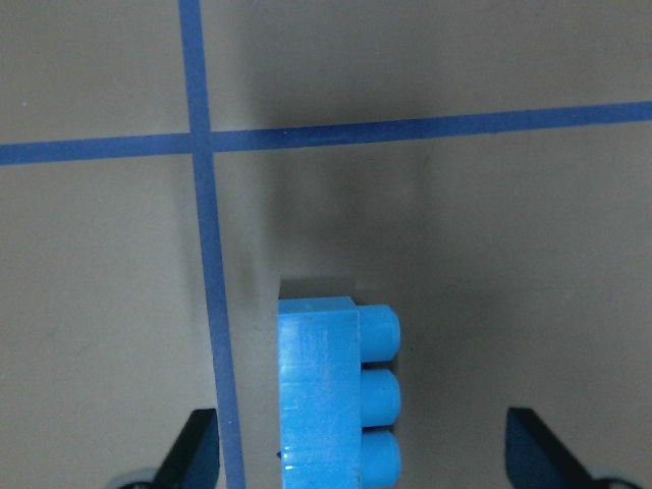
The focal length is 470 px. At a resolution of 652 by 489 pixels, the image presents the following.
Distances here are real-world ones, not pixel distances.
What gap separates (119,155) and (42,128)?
3.7 centimetres

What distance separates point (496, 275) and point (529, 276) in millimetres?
18

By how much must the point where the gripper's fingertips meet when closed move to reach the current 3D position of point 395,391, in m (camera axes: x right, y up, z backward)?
(0.020, -0.012, -0.065)

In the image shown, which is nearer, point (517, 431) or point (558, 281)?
point (517, 431)

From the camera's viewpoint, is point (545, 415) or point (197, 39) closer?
point (197, 39)

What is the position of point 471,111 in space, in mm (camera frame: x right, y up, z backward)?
(71, 67, -235)

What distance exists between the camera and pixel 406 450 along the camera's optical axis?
0.255 metres

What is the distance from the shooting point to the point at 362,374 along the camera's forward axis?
22.7cm

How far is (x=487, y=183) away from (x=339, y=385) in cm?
12.4

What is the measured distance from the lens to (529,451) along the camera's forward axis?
0.421 feet

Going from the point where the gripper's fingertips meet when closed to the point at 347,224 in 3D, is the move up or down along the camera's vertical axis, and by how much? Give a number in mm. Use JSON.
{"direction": "up", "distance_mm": 68}

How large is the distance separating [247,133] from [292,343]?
103 millimetres

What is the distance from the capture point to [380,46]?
0.229m

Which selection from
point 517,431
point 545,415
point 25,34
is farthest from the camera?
point 545,415

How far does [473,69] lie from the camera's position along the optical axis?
233 mm

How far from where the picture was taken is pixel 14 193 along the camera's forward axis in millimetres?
226

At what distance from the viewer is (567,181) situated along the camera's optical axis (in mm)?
242

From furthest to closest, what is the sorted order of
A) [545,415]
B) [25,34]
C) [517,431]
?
1. [545,415]
2. [25,34]
3. [517,431]

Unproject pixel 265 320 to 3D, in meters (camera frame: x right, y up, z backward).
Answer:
(-0.032, -0.038, -0.242)

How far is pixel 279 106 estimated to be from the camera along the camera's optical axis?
0.229 meters

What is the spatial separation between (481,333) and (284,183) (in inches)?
5.07

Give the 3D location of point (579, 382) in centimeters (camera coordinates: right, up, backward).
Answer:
(13.6, -7.4, -25.6)

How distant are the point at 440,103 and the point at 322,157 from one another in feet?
0.211

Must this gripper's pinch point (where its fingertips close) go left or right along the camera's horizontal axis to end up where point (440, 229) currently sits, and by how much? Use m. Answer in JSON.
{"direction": "right", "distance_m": 0.045}

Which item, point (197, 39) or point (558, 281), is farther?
point (558, 281)

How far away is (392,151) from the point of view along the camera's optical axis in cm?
23.4

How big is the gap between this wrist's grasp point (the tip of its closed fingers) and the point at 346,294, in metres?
0.089
